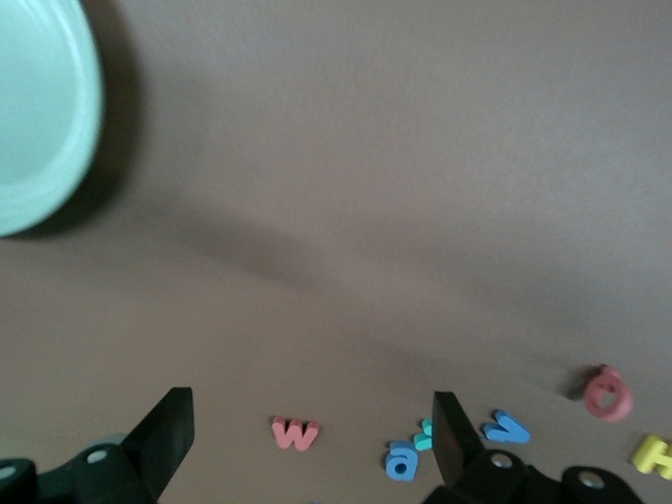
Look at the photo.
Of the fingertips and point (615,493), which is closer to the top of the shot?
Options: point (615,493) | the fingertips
the fingertips
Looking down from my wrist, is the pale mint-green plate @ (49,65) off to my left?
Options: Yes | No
Yes
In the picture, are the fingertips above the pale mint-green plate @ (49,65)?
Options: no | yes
no
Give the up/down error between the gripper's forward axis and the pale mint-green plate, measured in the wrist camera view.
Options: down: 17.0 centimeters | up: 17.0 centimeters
up: 17.0 centimeters
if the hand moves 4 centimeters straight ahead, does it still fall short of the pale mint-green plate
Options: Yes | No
Yes
